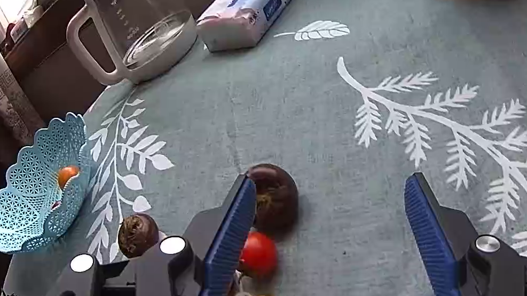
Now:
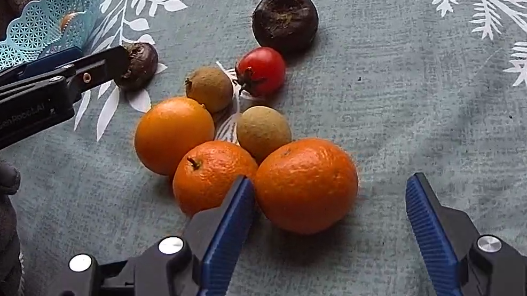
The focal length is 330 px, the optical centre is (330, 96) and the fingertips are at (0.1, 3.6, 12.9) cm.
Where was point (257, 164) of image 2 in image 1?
out of view
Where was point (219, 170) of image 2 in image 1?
out of view
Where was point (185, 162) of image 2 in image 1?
out of view
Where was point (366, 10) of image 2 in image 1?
[343, 170]
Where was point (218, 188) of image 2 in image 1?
out of view
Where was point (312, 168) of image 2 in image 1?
out of view
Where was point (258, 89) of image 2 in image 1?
[256, 274]
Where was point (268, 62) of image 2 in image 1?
[260, 248]
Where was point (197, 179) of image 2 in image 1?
out of view
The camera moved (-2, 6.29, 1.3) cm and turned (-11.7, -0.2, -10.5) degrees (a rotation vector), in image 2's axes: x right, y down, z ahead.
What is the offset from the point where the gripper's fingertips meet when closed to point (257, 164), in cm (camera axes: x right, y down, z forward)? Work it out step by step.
Match in image 1: out of view, so can't triangulate
Depth ≈ 14.6 cm
Right of the camera ≈ -3.4 cm
Down from the camera ≈ 3.1 cm
Offset = (right, down, depth) − fingertips = (-3.4, 3.1, 14.6) − (0.1, 3.6, 12.9) = (-3.5, -0.5, 1.7) cm
Would closing now pinch that exact spot? no
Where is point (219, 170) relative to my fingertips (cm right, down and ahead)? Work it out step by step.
Match in image 1: out of view, so can't triangulate
Depth ≈ 12.3 cm
Right of the camera ≈ -4.4 cm
Down from the camera ≈ 2.9 cm
Offset = (right, down, depth) − fingertips = (-4.4, 2.9, 12.3) − (0.1, 3.6, 12.9) = (-4.5, -0.7, -0.6) cm
Would closing now pinch that exact spot? maybe
